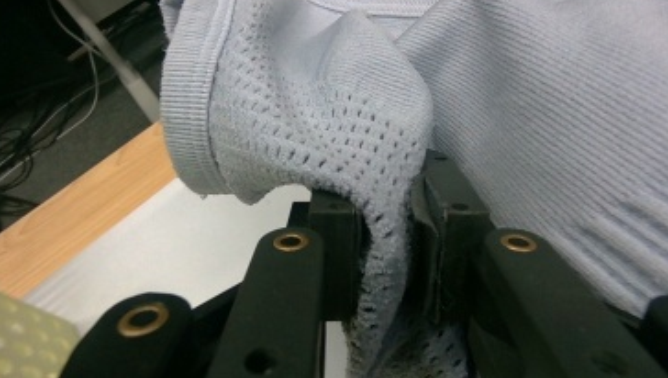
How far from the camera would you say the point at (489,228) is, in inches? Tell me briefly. The depth of the point at (489,228) is 3.2 inches.
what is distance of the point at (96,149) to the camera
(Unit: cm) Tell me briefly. The point at (96,149) appears at a camera distance of 141.1 centimeters.
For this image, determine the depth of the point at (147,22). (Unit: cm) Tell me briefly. From where the picture was taken, the point at (147,22) is about 179.2 centimeters away.
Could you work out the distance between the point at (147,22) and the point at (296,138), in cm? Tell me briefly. The point at (147,22) and the point at (296,138) are 200.7 centimeters apart.
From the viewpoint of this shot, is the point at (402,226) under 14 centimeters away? Yep
